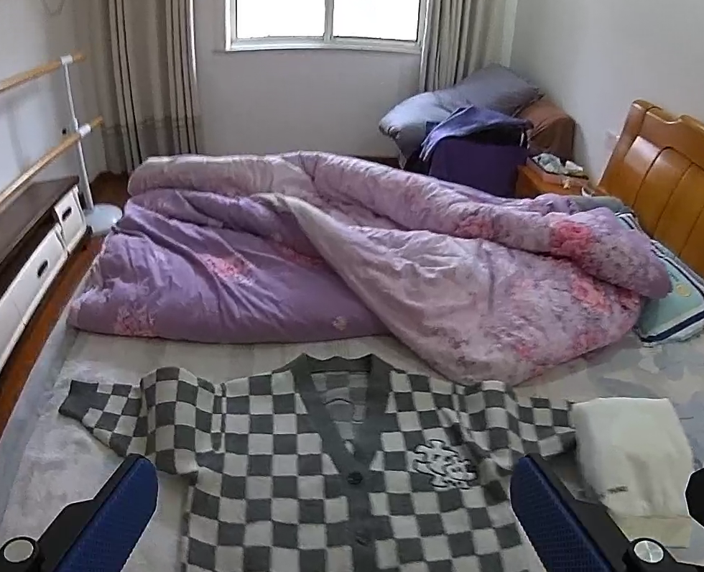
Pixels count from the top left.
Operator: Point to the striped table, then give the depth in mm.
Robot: striped table not visible
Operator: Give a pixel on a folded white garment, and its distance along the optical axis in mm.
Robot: [633, 453], 642mm
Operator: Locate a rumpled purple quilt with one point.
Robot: [371, 274]
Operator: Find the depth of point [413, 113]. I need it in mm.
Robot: 2579mm
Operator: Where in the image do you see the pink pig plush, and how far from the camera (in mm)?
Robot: not in this picture
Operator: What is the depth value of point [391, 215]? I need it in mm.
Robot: 1362mm
